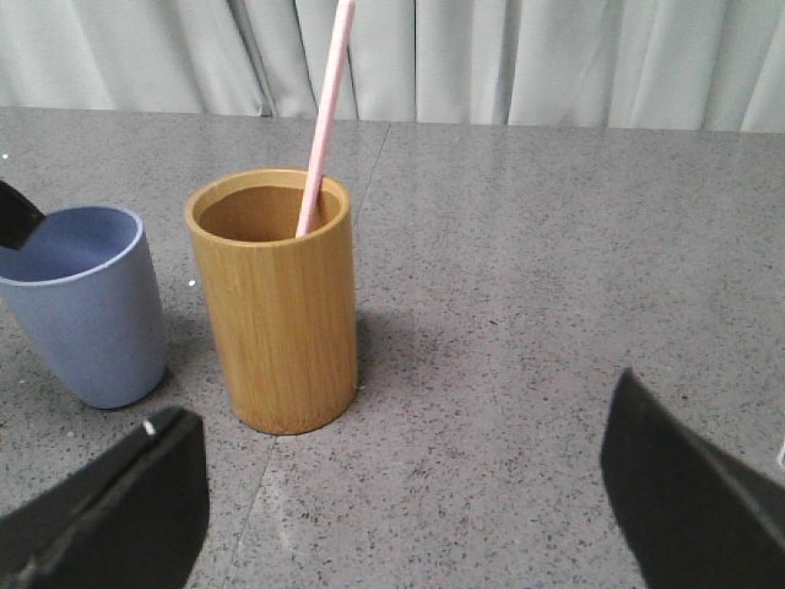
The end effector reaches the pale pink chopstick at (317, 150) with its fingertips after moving 1.6 inches to the left, 1.0 inches up and 8.4 inches forward.
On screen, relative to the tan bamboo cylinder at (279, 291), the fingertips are lower.
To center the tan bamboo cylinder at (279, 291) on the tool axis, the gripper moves 2.2 inches to the left and 1.4 inches down.
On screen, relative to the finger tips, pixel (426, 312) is higher.
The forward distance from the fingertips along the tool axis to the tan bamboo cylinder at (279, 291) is 6.7 inches.
